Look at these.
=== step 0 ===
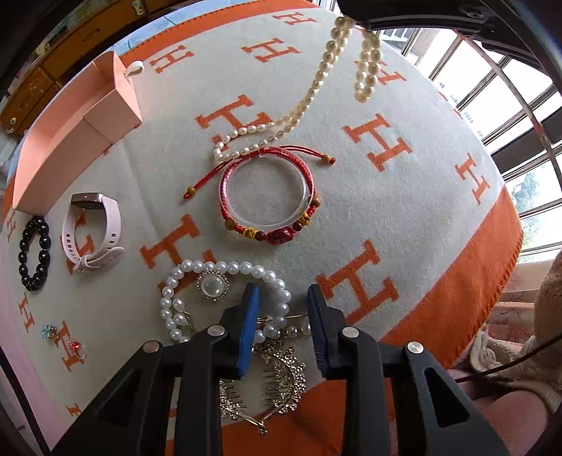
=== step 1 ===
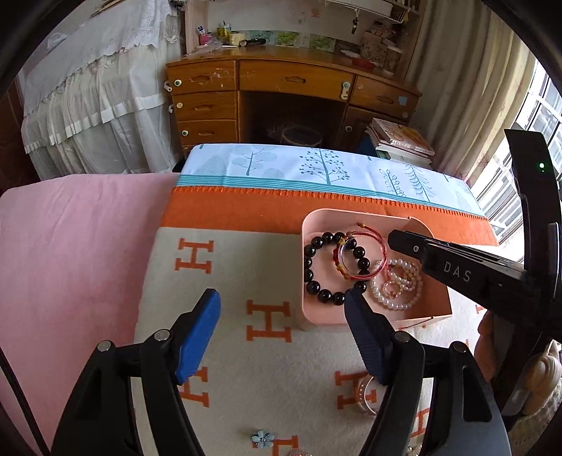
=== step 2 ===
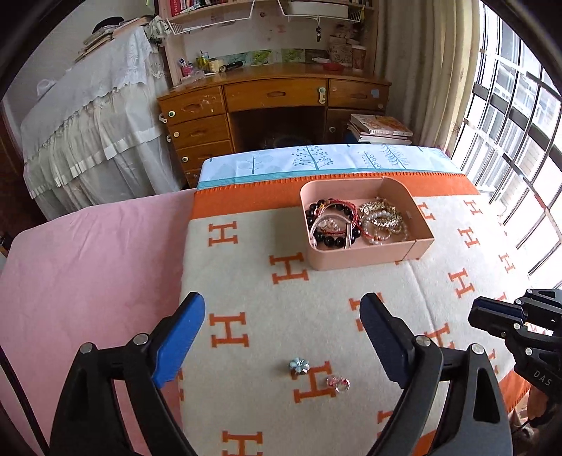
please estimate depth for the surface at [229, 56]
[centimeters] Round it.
103 cm, roughly.
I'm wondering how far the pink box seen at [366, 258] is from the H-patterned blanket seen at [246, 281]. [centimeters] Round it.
approx 16 cm
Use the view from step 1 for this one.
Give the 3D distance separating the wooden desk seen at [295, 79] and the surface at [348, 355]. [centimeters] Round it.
Close to 96 cm.
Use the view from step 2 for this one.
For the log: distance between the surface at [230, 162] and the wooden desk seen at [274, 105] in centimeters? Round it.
Straight line: 67 cm.
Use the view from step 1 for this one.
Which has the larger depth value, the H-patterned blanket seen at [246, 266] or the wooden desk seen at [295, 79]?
The wooden desk is farther.
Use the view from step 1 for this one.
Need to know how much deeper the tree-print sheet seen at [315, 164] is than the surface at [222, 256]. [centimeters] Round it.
11 cm more distance.
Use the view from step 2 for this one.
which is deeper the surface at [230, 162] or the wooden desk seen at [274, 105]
It would be the wooden desk seen at [274, 105].
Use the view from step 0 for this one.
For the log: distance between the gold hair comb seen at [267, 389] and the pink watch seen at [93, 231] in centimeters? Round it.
Best guess: 18 cm.
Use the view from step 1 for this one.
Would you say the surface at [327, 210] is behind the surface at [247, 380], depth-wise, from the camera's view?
Yes
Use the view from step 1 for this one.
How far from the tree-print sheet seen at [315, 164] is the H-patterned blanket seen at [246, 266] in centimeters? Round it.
Just about 22 cm.
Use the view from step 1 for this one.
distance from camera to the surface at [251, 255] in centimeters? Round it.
It's about 25 cm away.
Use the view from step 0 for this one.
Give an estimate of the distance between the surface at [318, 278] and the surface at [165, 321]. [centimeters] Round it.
Approximately 10 cm.
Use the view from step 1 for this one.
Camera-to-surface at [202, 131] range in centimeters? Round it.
It's 97 cm away.
